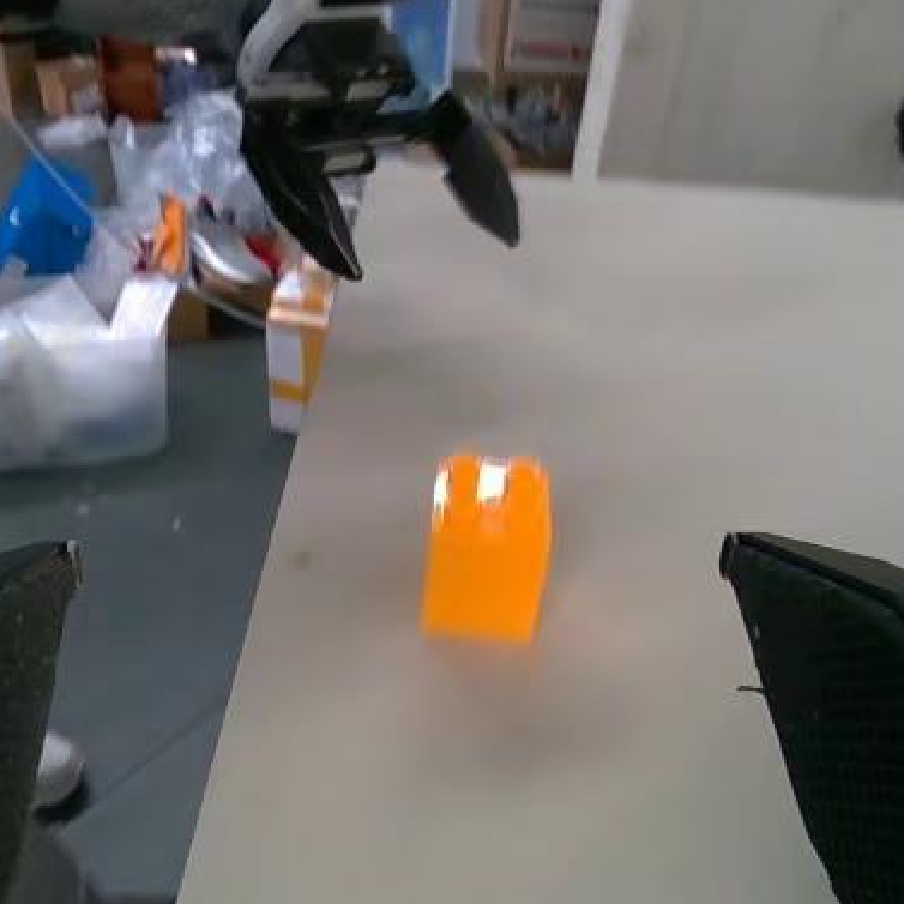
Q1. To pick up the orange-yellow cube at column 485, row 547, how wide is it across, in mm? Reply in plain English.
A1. The breadth of the orange-yellow cube at column 485, row 547 is about 31 mm.

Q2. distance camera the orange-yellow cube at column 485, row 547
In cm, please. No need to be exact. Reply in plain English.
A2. In camera coordinates, the orange-yellow cube at column 485, row 547 has a depth of 24 cm.

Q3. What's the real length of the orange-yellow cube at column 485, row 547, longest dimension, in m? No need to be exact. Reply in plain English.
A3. Measured end to end, the orange-yellow cube at column 485, row 547 is approximately 0.05 m.

